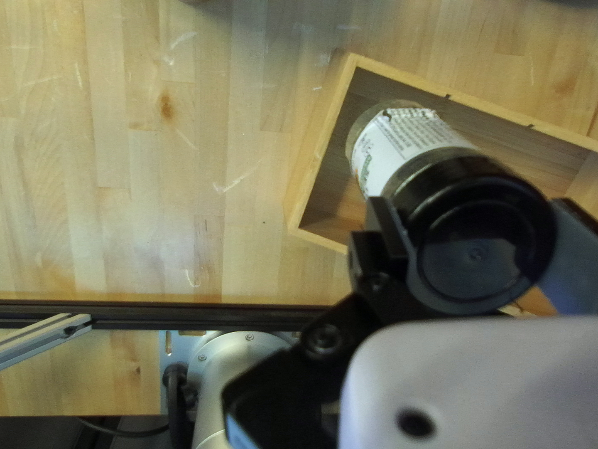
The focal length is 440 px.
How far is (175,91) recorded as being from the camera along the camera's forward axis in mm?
365

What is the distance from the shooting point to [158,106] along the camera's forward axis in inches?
14.50

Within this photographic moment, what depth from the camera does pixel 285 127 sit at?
1.268ft

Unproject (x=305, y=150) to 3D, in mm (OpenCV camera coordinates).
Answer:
(6, -63, 370)

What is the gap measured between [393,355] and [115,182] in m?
0.362

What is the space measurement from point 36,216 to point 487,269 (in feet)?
1.288

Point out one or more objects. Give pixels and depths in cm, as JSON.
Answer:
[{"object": "jar", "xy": [412, 146], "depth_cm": 17.6}]

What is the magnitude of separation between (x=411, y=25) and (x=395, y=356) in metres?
0.344

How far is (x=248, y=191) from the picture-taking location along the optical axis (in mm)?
408

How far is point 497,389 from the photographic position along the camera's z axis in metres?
0.076

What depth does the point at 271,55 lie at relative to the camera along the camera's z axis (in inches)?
14.20

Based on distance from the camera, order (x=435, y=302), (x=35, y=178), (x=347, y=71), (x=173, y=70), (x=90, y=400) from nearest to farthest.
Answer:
1. (x=435, y=302)
2. (x=347, y=71)
3. (x=173, y=70)
4. (x=35, y=178)
5. (x=90, y=400)

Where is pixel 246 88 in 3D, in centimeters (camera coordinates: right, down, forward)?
(-4.5, -11.6, 37.0)

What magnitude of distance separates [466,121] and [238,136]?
20.3cm

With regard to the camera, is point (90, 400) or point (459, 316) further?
point (90, 400)

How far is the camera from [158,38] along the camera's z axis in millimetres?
347

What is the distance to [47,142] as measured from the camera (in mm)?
371

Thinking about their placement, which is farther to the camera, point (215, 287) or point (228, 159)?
point (215, 287)
